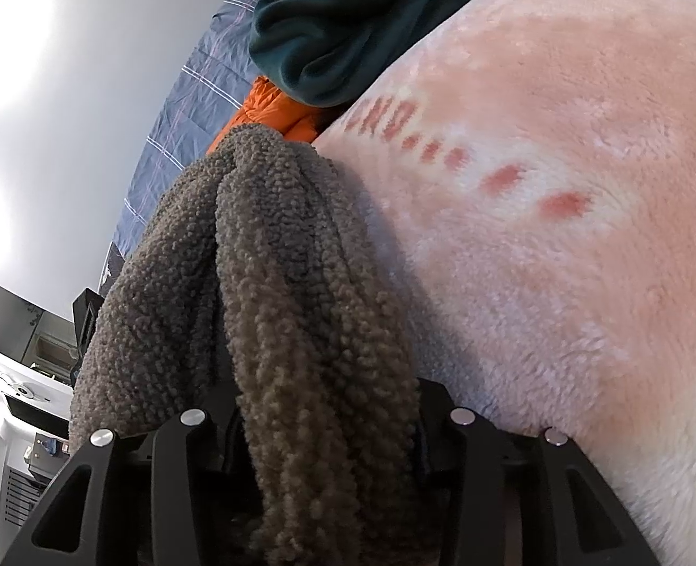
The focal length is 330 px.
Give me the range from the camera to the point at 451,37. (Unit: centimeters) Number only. 15.3
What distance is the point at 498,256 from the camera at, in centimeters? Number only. 9.4
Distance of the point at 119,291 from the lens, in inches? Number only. 3.9
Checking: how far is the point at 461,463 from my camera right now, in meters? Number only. 0.063
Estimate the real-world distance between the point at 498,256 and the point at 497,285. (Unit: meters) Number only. 0.009
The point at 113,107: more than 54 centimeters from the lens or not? Yep.
